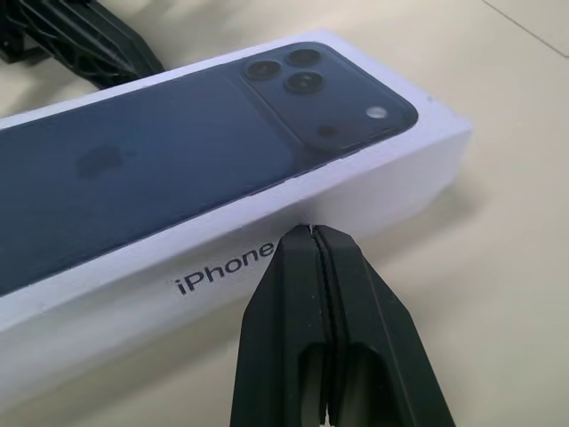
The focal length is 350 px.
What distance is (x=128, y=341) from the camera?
10.0 cm

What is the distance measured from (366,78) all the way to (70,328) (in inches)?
4.65

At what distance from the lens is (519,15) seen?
225 millimetres

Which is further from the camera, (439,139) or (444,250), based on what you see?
(444,250)

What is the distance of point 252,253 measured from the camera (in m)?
0.095

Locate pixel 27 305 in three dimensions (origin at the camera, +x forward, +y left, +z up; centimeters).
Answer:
(7.7, 5.6, -2.0)

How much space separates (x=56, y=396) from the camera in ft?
0.349

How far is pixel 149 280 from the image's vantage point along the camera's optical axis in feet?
0.277

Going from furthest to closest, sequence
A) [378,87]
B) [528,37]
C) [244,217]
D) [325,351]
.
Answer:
[528,37], [378,87], [244,217], [325,351]

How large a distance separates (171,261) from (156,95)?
0.234 feet

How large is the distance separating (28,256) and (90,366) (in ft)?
0.139

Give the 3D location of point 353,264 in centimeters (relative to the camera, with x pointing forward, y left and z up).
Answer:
(7.2, -1.5, -1.1)

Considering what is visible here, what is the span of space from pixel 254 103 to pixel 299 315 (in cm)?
8.1

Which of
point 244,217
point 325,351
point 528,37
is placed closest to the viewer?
point 325,351

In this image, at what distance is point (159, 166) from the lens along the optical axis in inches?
3.99

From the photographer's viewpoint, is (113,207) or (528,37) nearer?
(113,207)

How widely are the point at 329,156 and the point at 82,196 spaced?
6.9 centimetres

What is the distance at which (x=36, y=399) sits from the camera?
10.6 cm

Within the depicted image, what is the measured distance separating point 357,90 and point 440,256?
0.229 feet

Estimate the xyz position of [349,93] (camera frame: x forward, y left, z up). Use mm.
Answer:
(118, -24, 40)

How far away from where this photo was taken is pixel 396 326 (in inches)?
2.46

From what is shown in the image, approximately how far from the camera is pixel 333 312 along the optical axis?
0.063 m

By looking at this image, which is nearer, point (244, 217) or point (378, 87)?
point (244, 217)
